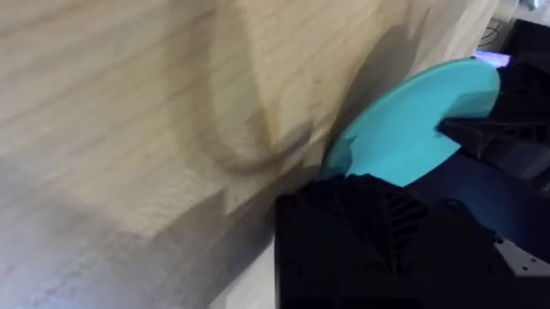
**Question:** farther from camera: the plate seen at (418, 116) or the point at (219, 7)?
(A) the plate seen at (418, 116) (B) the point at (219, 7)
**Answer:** A

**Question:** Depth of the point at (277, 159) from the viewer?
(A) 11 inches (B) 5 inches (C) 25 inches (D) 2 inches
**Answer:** B

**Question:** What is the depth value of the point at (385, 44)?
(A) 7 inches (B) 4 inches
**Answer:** A

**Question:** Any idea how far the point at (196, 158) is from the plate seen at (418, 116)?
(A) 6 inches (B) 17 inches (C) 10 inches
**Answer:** A

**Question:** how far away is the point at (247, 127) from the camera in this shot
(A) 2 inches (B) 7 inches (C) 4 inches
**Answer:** C

